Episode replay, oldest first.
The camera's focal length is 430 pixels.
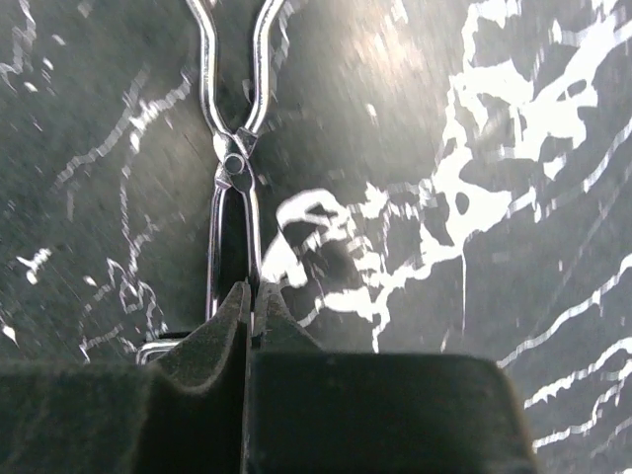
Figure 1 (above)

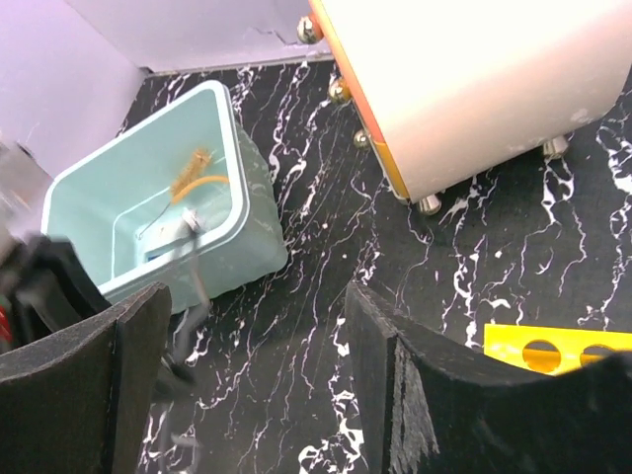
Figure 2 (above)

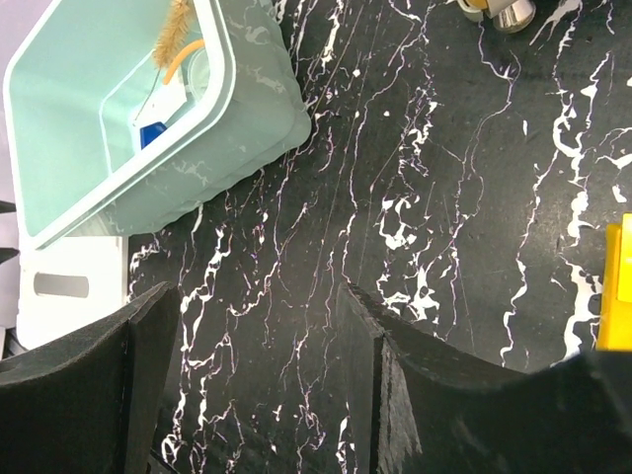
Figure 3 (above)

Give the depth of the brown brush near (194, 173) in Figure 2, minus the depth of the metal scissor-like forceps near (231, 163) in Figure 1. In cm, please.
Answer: 43.6 cm
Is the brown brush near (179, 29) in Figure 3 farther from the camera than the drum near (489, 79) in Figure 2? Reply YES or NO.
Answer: YES
